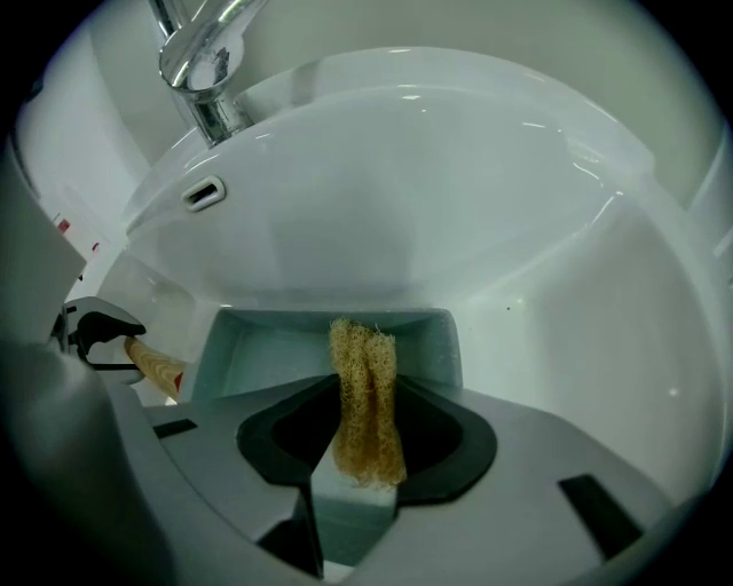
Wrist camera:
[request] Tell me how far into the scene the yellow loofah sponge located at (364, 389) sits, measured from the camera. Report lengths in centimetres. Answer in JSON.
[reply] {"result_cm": 9.8}
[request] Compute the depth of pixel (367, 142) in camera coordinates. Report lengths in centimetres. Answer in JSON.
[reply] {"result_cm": 6.3}
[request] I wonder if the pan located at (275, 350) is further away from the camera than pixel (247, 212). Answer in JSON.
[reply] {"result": true}
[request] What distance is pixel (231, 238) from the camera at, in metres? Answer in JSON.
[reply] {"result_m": 0.115}
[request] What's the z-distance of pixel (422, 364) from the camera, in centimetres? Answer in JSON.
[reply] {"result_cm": 10.7}
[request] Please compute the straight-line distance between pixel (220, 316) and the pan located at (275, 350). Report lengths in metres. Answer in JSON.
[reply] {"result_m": 0.065}
